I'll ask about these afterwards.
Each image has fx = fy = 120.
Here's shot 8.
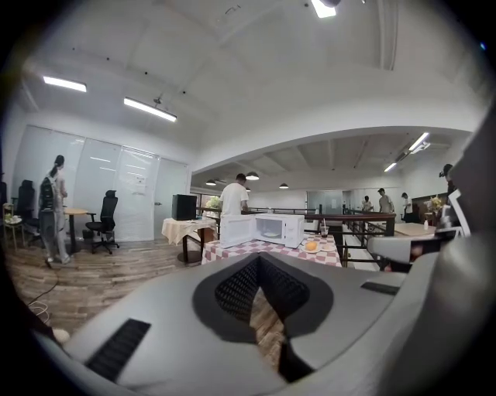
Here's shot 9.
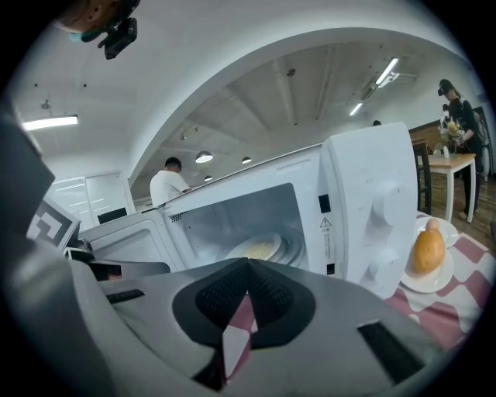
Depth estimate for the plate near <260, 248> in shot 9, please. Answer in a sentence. The plate near <260, 248> in shot 9 sits 28 cm from the camera.
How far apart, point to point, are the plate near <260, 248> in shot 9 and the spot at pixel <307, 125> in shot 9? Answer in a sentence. distance from the plate near <260, 248> in shot 9 to the spot at pixel <307, 125> in shot 9 is roughly 493 cm
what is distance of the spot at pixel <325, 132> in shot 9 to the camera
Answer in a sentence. The spot at pixel <325, 132> in shot 9 has a depth from the camera of 343 cm.
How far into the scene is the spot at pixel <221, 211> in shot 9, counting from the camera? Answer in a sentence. The distance between the lens and the spot at pixel <221, 211> in shot 9 is 45 cm.
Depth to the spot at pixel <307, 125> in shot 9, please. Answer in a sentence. The spot at pixel <307, 125> in shot 9 sits 361 cm from the camera.
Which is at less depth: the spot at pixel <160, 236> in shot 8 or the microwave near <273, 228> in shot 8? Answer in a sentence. Of the two, the spot at pixel <160, 236> in shot 8 and the microwave near <273, 228> in shot 8, the one nearest the camera is the microwave near <273, 228> in shot 8.
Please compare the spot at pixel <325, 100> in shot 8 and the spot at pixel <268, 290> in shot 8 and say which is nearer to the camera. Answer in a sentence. Of the spot at pixel <325, 100> in shot 8 and the spot at pixel <268, 290> in shot 8, the one in front from the camera's view is the spot at pixel <268, 290> in shot 8.
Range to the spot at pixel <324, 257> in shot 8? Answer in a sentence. By my estimate, the spot at pixel <324, 257> in shot 8 is 67 cm from the camera.
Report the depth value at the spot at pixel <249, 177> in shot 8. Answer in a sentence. Looking through the camera, the spot at pixel <249, 177> in shot 8 is about 396 cm away.
